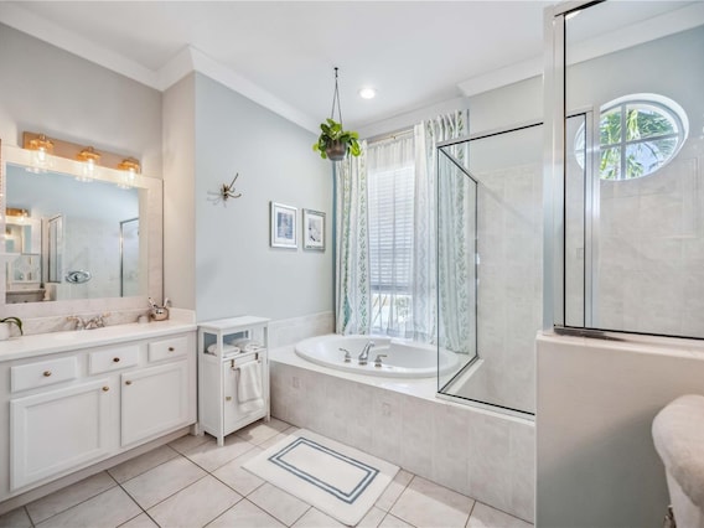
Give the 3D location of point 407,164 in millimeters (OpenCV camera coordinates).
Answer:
(573, -1033, 3292)

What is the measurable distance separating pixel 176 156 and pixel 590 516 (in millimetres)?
3221

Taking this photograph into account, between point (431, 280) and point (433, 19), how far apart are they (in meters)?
2.08

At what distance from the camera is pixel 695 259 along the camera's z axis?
4.52ft

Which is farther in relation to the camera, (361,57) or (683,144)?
(361,57)

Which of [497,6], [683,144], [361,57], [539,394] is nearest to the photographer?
[539,394]

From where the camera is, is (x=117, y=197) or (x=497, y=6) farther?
(x=117, y=197)

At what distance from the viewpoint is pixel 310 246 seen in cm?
358

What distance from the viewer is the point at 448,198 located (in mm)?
2442

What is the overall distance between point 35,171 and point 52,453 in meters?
1.77

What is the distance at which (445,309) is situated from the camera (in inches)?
99.0

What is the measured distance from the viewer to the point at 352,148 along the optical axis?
254cm

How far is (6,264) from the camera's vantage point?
2.02m

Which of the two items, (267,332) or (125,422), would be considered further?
(267,332)

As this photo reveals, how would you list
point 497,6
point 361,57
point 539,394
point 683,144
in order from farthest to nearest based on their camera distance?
point 361,57 → point 497,6 → point 683,144 → point 539,394

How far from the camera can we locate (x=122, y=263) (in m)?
2.54

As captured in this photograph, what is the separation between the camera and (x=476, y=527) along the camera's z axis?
1545 millimetres

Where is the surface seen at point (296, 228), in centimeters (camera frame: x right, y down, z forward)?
(-59, -38, 342)

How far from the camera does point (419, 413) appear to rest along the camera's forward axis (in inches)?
76.2

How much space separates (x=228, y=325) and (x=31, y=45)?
226cm

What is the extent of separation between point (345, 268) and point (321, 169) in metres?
1.20

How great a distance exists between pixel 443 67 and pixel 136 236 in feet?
9.41

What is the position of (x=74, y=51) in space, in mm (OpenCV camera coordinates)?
(-1973, -1515, 2294)
